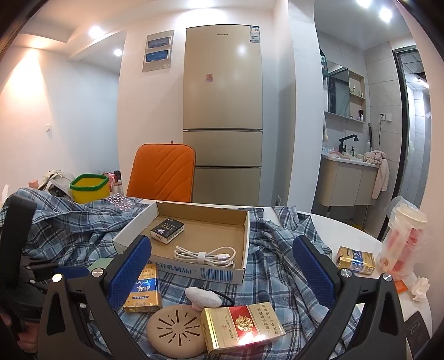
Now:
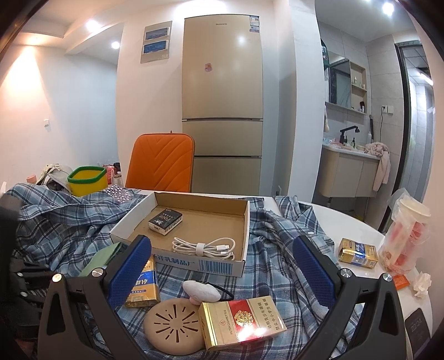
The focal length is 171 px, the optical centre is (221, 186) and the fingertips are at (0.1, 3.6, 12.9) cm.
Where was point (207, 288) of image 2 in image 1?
[209, 294]
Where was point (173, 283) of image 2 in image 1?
[175, 290]
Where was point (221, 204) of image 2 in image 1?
[221, 215]
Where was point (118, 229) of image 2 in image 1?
[121, 238]
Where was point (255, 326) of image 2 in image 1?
[255, 330]
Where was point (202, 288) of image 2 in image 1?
[203, 295]
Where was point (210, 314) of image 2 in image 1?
[212, 319]
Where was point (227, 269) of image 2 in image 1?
[228, 277]
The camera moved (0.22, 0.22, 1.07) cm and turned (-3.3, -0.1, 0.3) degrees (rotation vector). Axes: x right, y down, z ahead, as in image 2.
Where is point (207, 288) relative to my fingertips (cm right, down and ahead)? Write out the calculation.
In image 1: (209, 294)
Lens distortion: too large to triangulate
Depth ≈ 16.2 cm
Right of the camera ≈ -1.6 cm
Down from the camera ≈ 11.0 cm
From the fingertips = (right, down, depth) - fingertips = (-1.6, 11.0, 16.2) - (0.1, 3.6, 12.9) = (-1.7, 7.4, 3.3) cm
Between the fingers? no
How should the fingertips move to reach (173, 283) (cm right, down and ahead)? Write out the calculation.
In image 1: (175, 290)
Lens distortion: too large to triangulate
Depth ≈ 21.8 cm
Right of the camera ≈ -7.2 cm
Down from the camera ≈ 14.4 cm
From the fingertips = (right, down, depth) - fingertips = (-7.2, 14.4, 21.8) - (0.1, 3.6, 12.9) = (-7.3, 10.8, 8.9) cm
Between the fingers? no
